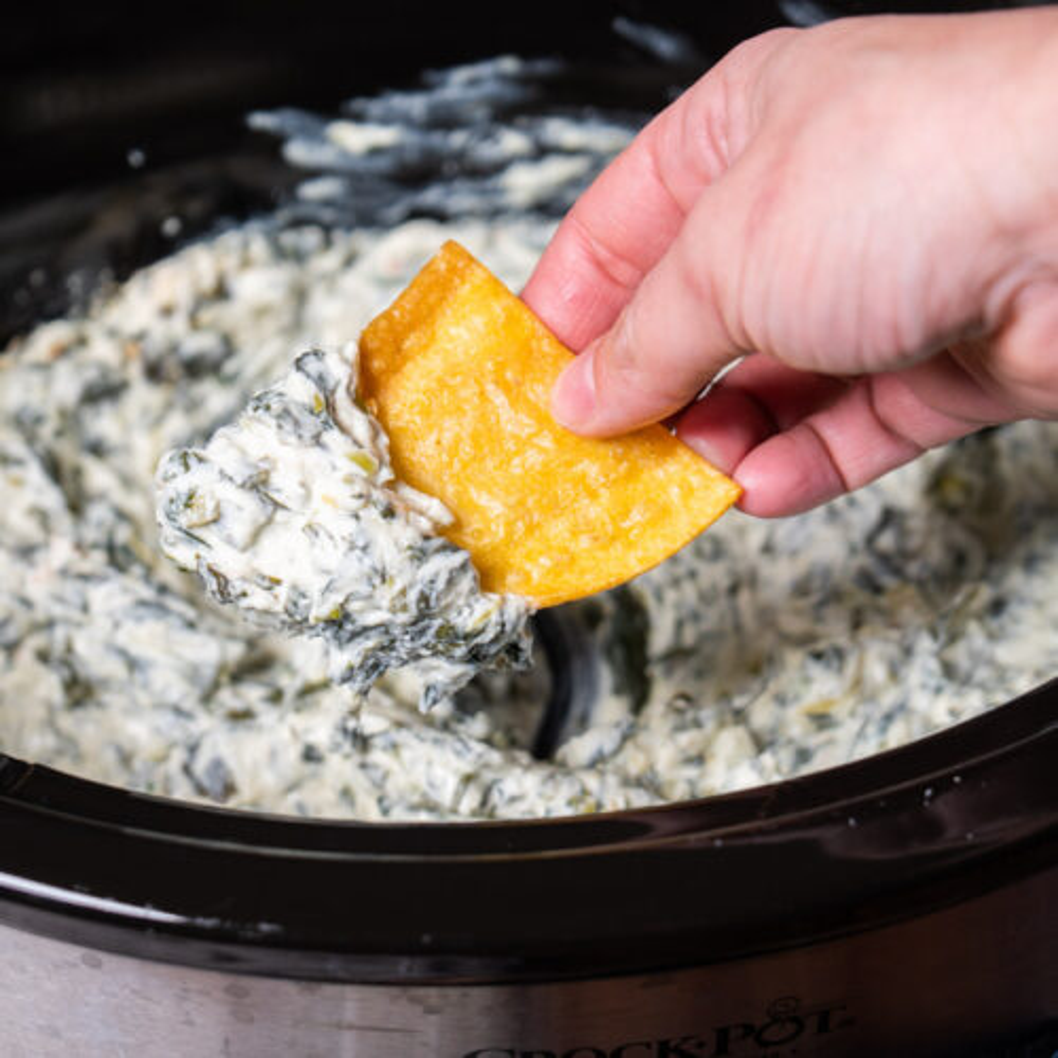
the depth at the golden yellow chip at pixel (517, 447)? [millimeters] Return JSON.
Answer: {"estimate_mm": 328}
